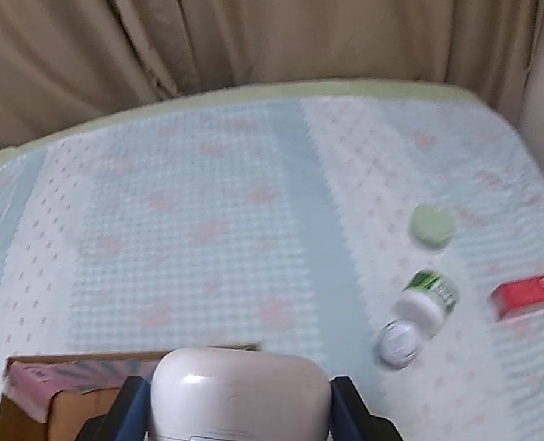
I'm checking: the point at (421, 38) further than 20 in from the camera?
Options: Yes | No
Yes
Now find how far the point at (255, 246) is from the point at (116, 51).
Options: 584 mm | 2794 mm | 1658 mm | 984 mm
584 mm
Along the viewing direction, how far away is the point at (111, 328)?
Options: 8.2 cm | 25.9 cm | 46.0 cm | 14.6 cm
46.0 cm
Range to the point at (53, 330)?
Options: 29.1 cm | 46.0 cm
46.0 cm
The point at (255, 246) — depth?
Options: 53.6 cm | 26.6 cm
53.6 cm
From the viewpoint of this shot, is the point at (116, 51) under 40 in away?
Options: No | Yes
Yes
